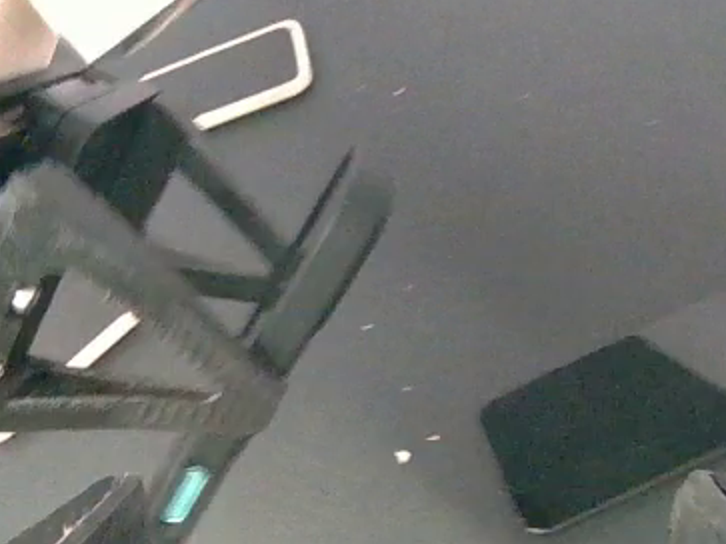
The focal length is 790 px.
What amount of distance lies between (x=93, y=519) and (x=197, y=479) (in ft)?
0.46

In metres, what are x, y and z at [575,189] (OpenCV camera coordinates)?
(0.123, -0.048, 0.448)

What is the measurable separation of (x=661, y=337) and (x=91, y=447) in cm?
32.2

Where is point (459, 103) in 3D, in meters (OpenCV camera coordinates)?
(0.064, -0.113, 0.516)

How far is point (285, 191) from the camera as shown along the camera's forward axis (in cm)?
52.4

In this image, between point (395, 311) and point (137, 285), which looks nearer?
point (137, 285)

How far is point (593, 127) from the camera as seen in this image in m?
0.47

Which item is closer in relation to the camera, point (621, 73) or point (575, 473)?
point (575, 473)

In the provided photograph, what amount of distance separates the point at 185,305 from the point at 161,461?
0.916ft

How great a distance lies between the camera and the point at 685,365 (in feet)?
1.20

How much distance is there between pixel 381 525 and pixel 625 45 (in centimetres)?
33.5

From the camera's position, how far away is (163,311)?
0.611 ft

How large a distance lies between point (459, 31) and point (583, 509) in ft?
1.15

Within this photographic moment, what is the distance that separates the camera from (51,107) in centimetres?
21.2

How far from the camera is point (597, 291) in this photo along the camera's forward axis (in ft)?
1.34

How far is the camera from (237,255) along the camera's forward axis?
19.61 inches

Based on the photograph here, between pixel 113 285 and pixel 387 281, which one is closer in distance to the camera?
pixel 113 285

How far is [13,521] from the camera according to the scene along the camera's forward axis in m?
0.45

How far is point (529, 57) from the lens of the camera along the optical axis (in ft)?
1.70

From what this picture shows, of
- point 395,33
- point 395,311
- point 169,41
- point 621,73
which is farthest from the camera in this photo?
point 169,41

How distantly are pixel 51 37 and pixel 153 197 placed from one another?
6.6 cm

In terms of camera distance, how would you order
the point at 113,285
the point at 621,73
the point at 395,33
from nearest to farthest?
1. the point at 113,285
2. the point at 621,73
3. the point at 395,33

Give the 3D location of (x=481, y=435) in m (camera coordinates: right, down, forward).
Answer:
(0.058, 0.080, 0.387)
